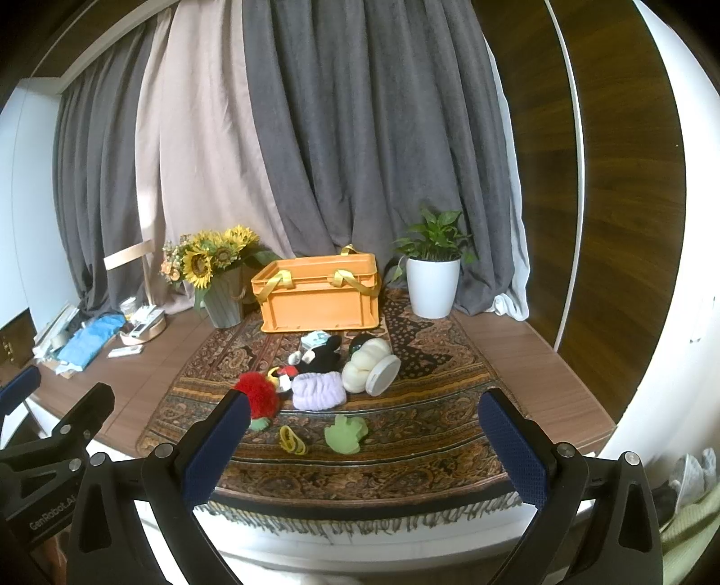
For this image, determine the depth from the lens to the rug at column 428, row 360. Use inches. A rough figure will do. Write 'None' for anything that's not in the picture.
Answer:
21 inches
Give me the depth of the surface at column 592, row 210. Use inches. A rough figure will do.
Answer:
14 inches
